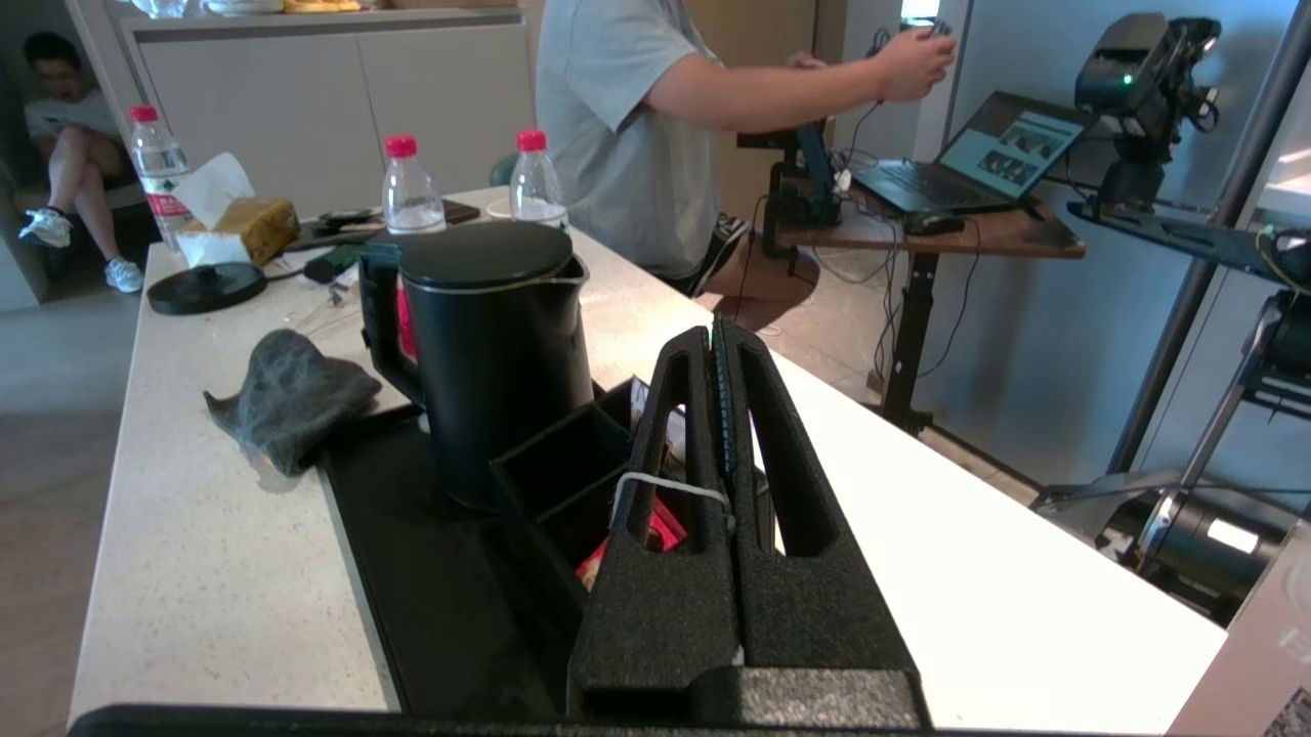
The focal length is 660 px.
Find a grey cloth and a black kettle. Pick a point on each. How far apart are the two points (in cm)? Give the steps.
Grey cloth: pixel (307, 390), depth ≈ 60.8 cm
Black kettle: pixel (494, 274), depth ≈ 41.9 cm
Gap across the image ≈ 23.4 cm
Depth gap = 60.8 - 41.9 = 18.9 cm
Total distance = √(gap across the image² + depth gap²) = √(23.4² + 18.9²) = 30.1 cm
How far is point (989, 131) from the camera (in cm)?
140.5
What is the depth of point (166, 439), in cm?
60.2
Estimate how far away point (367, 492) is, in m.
0.524
